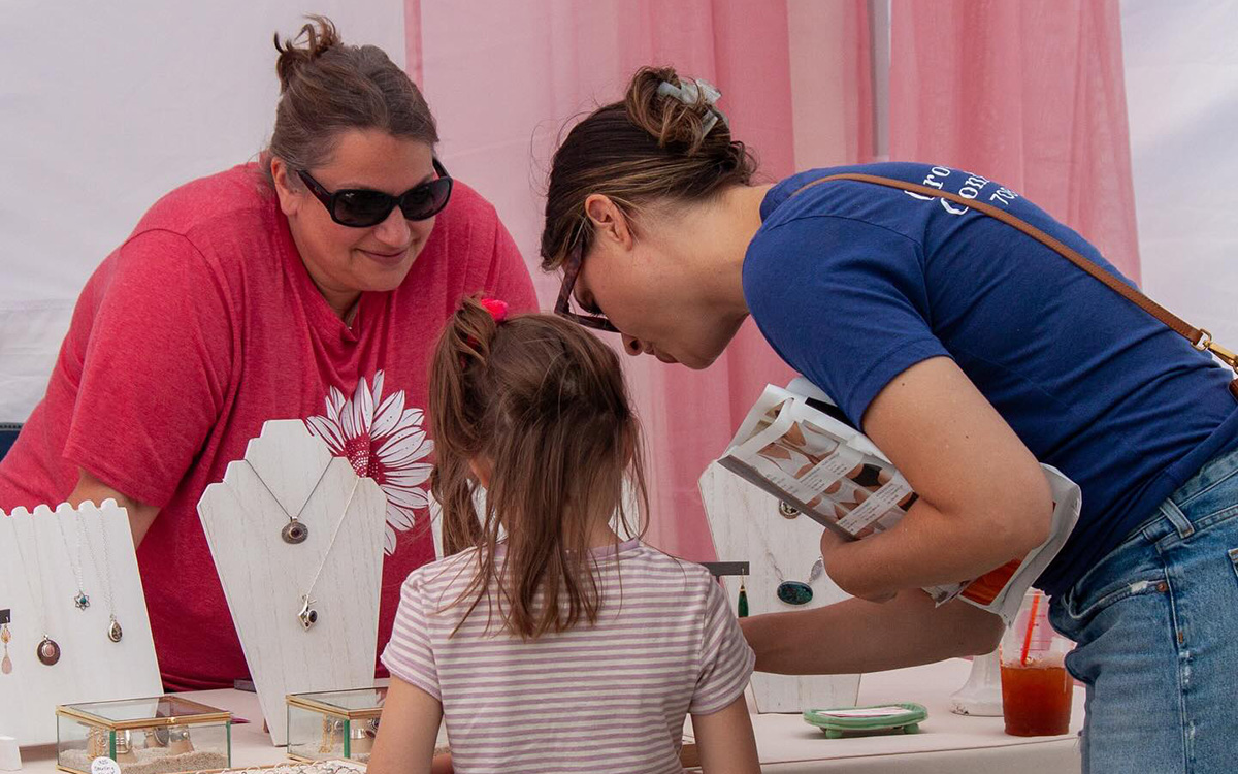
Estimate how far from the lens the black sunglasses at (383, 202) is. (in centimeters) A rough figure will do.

Roughly 236 cm

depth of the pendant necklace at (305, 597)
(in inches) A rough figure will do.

Roughly 83 in

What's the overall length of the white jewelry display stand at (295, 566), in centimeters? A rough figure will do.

Roughly 33 cm

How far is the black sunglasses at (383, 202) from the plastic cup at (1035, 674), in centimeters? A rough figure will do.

Roughly 90 cm

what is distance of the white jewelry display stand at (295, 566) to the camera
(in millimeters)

Roughly 2101 mm

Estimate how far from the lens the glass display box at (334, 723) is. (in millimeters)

Roughly 1960 mm

